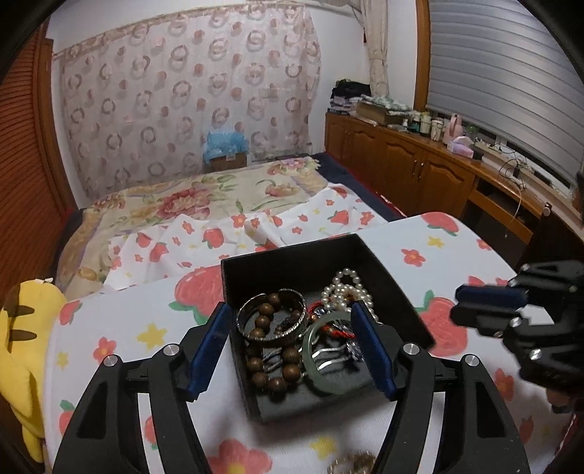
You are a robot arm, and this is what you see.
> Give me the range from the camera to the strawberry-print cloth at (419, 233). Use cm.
30.7 cm.
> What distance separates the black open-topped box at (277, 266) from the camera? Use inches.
7.8 in.
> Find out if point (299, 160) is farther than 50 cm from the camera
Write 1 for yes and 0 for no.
1
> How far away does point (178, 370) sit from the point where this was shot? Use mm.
66 mm.
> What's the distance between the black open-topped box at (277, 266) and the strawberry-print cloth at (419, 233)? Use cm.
24.1 cm.
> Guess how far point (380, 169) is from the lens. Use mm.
1538 mm.
